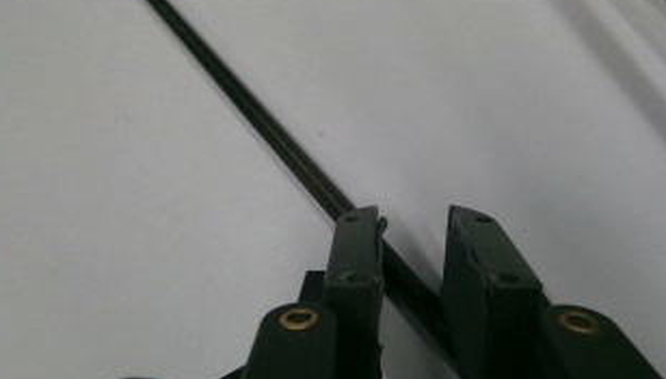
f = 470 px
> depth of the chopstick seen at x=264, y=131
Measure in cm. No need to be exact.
13 cm.
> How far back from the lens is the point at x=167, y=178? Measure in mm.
124 mm.
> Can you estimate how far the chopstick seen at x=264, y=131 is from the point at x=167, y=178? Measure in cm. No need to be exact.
3 cm.
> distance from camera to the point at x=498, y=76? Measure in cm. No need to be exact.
12 cm.
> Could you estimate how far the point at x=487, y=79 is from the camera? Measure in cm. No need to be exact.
12 cm.
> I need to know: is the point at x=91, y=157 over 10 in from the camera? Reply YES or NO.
NO.
